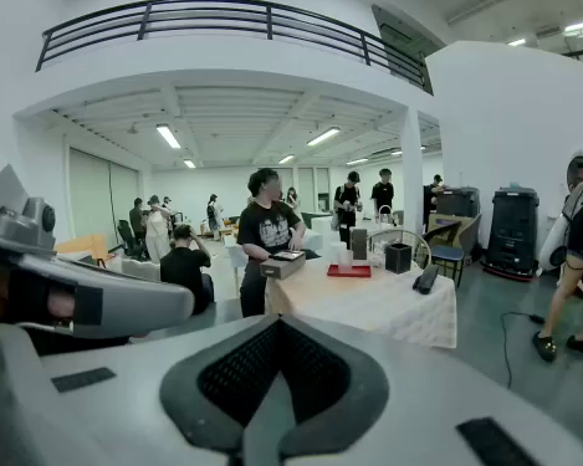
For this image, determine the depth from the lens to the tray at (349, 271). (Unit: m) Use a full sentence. From the lens, the tray at (349, 271) is about 0.832 meters away.
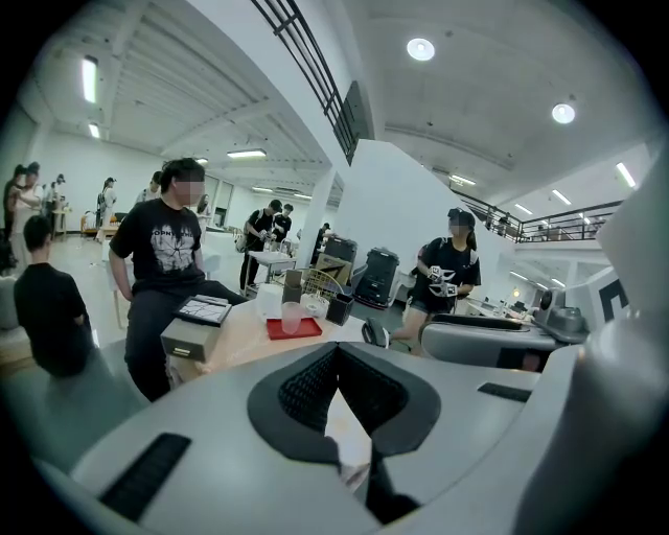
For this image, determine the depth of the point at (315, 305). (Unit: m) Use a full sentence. From the lens, the point at (315, 305) is about 0.734 meters away.
